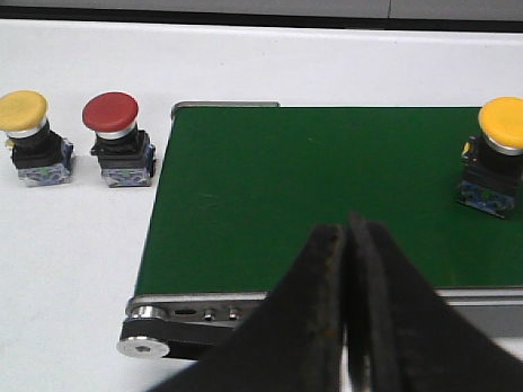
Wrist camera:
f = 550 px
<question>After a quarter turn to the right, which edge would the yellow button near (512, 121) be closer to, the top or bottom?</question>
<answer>Bottom</answer>
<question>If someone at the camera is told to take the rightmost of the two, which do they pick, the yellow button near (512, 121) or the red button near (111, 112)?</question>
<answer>The yellow button</answer>
